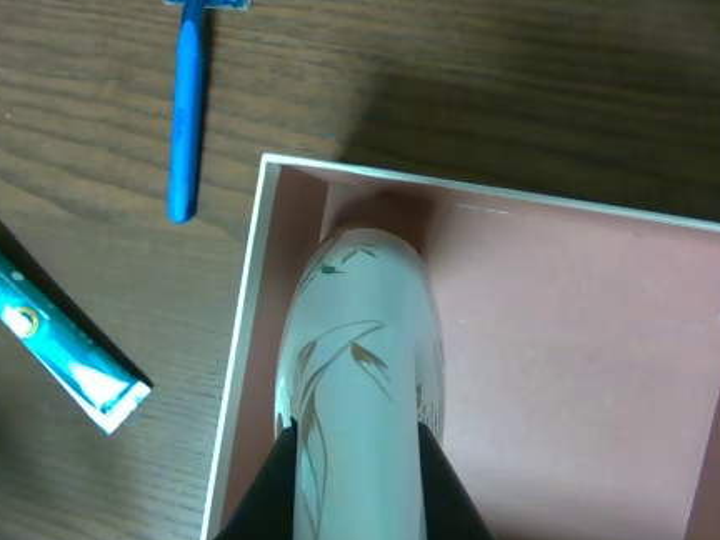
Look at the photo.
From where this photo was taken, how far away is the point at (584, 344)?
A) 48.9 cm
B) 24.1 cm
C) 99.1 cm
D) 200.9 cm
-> B
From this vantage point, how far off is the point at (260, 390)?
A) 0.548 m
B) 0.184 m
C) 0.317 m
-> B
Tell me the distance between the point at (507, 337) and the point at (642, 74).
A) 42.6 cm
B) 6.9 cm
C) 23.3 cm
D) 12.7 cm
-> D
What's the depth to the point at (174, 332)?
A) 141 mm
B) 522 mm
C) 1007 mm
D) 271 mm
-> D
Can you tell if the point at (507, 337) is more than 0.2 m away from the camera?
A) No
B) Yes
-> B
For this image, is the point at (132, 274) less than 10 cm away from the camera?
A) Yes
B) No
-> B
